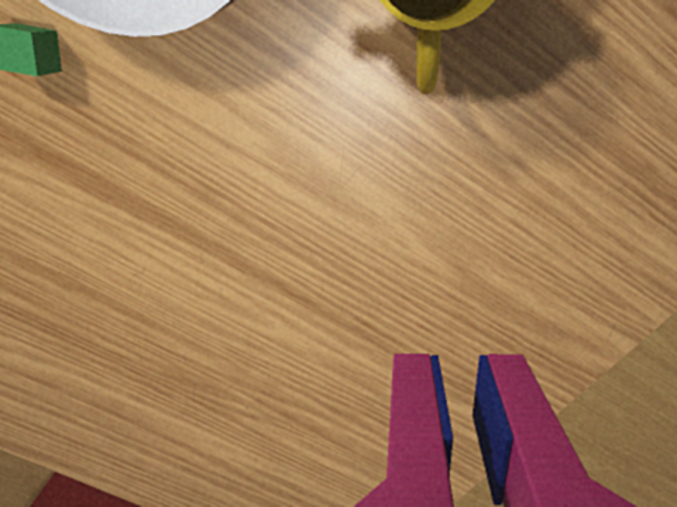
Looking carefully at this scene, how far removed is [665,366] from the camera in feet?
4.577

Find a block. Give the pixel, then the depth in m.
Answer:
(24, 48), 0.329 m

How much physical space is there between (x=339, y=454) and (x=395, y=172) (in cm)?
31.2

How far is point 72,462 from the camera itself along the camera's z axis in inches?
21.85

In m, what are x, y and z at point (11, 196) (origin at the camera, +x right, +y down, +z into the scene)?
(-0.260, -0.045, 0.411)

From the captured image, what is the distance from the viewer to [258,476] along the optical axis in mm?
540

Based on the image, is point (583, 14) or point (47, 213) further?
point (47, 213)

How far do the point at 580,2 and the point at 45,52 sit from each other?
354 millimetres

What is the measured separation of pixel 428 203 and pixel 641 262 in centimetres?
18.3

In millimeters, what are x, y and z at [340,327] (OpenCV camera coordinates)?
(3, 67, 439)

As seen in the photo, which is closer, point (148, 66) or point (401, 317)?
point (148, 66)

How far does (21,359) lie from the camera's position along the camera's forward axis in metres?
0.492

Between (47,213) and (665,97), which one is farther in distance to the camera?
(47,213)

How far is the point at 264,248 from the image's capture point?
0.409m

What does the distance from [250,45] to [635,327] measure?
388mm

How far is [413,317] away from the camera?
0.426 metres

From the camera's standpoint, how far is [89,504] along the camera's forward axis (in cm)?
156.6

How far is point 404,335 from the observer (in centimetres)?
43.6
